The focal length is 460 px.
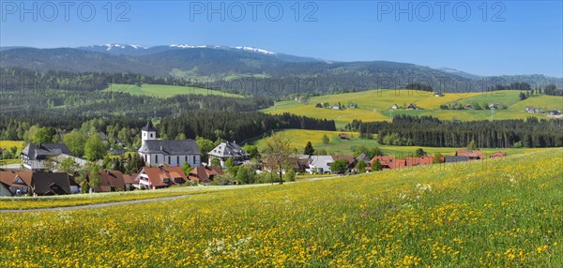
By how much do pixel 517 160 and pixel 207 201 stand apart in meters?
23.2

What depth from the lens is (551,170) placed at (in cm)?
2325

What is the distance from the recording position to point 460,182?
2455cm

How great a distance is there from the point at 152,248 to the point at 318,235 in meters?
5.12

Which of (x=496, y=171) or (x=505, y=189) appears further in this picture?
(x=496, y=171)

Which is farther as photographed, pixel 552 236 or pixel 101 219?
pixel 101 219

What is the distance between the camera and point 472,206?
632 inches

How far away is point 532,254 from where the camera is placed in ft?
33.1

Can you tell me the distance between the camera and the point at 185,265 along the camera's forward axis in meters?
12.0

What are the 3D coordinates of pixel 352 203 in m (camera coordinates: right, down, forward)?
(3.23, 3.19, 21.11)

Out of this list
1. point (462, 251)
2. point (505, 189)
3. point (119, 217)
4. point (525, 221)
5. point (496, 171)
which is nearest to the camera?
point (462, 251)

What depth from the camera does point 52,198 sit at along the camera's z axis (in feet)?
160

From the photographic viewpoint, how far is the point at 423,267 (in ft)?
33.4

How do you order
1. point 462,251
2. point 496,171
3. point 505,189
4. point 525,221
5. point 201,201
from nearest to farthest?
1. point 462,251
2. point 525,221
3. point 505,189
4. point 496,171
5. point 201,201

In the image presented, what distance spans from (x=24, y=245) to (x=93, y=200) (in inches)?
1241

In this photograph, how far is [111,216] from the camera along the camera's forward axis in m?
24.1

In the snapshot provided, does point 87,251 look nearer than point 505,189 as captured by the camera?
Yes

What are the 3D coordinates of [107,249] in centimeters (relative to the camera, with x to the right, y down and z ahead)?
(-570, 379, 1514)

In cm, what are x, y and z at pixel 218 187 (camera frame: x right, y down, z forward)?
(-880, 750, 6425)

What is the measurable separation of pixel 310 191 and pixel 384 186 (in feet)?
18.2

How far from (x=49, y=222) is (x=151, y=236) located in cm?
782

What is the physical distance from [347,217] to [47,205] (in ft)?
105

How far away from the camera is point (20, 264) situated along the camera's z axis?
12.9 m
